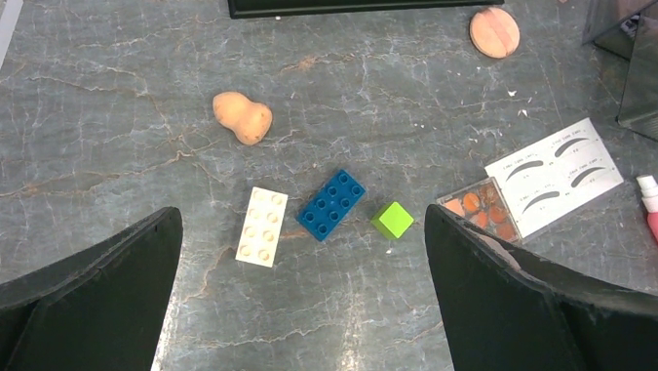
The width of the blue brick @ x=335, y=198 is 3.2 centimetres.
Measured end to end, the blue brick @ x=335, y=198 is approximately 6.3 centimetres.
